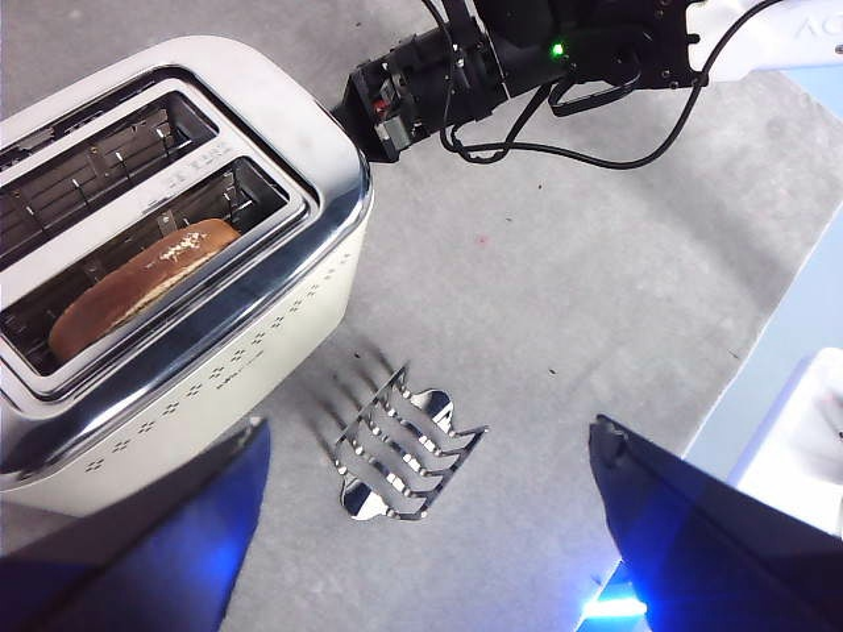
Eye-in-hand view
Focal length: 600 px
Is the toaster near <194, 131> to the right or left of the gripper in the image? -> Left.
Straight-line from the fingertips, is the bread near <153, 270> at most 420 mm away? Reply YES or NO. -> YES.
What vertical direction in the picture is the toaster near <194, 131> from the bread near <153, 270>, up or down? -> Up.
